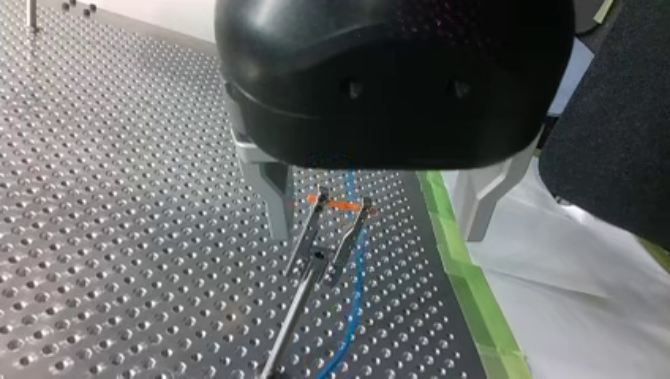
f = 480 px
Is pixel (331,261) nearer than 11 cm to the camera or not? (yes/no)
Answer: No.
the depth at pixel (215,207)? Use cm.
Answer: Around 47.8 cm.
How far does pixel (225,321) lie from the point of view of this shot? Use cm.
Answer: Around 37.1 cm.
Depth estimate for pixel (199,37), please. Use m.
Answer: Around 0.911 m.
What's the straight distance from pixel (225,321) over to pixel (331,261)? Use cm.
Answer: Around 13.8 cm.
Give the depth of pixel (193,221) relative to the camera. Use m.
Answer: Around 0.448 m.
